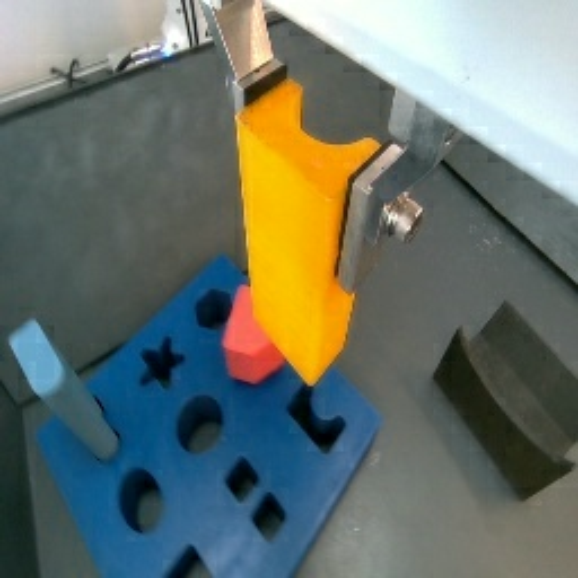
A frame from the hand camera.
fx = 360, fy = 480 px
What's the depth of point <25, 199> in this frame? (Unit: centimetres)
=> 36.9 centimetres
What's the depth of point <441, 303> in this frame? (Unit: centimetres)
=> 44.8 centimetres
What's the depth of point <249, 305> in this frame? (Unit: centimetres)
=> 32.4 centimetres
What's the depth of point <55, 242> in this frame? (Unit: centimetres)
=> 38.2 centimetres
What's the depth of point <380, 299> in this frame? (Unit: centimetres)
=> 45.2 centimetres
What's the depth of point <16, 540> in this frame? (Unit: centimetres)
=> 30.7 centimetres
